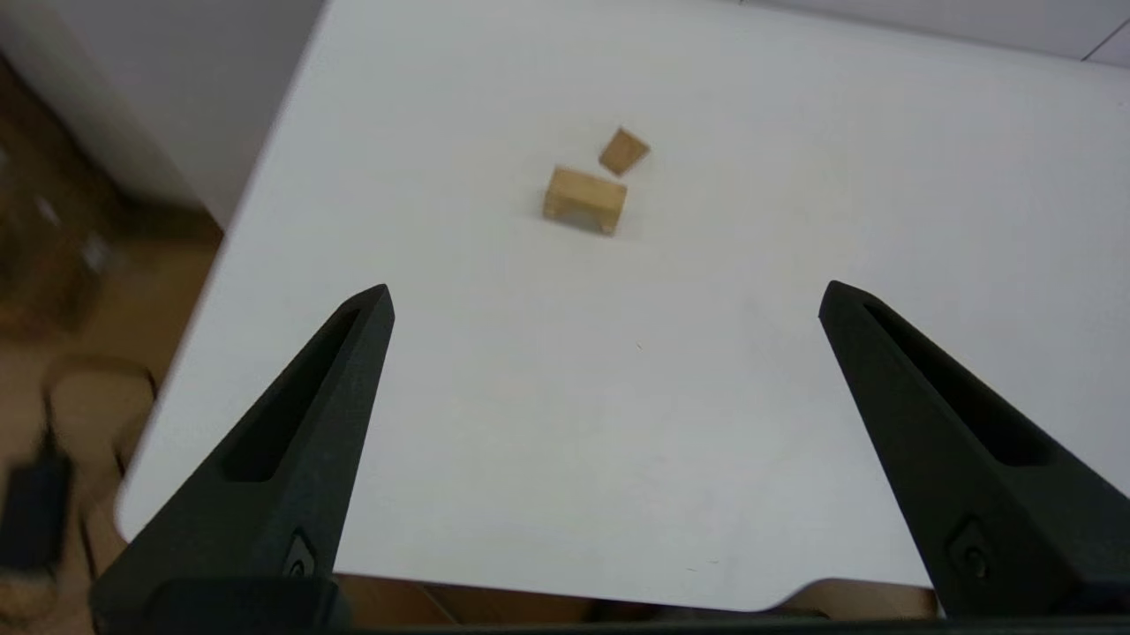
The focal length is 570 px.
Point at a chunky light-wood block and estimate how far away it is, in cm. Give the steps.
Position in the image: (578, 190)
Opposite edges: (546, 189), (621, 211)
Apparent size = √((621 − 546)² + (211 − 189)²) = 78 px
Physical size ≈ 5.9 cm
Distance = focal length × physical size / apparent size = 570 × 5.9 / 78 = 43.1 cm
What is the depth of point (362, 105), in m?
0.48
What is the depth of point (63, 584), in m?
0.88
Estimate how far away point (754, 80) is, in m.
0.55
